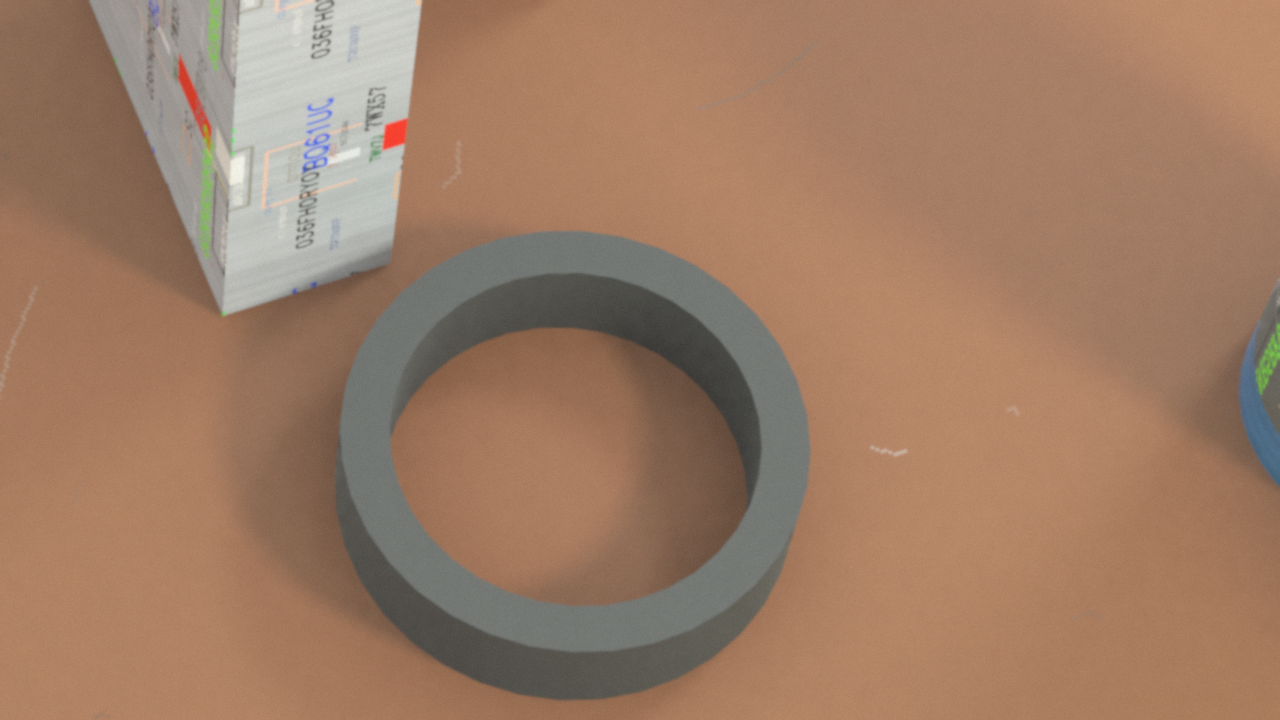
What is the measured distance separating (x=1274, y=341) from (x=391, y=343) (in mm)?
183

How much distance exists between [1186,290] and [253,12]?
9.33 inches

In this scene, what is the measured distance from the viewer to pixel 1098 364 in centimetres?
100.4

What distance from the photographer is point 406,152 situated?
3.316 feet

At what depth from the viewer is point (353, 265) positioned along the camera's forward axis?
3.250 feet

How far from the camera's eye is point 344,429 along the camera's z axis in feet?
3.120

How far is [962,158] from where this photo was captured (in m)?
1.025

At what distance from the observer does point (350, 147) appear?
945 mm

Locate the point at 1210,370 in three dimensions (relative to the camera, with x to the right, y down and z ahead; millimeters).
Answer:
(122, 2, 1006)

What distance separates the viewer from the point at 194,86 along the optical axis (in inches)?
37.06

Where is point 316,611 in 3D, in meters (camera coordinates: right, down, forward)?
(-0.066, 0.051, 0.958)

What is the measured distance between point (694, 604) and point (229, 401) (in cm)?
11.1

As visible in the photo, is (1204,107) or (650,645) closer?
(650,645)

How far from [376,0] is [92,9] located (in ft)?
0.458

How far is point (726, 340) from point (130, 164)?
0.446 ft

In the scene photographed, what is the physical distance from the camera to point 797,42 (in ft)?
3.393

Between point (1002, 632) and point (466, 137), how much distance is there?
15.9cm

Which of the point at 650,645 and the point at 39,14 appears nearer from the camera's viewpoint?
the point at 650,645

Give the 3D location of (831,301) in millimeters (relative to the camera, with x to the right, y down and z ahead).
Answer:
(41, -13, 1005)

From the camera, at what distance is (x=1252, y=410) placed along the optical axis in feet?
3.261
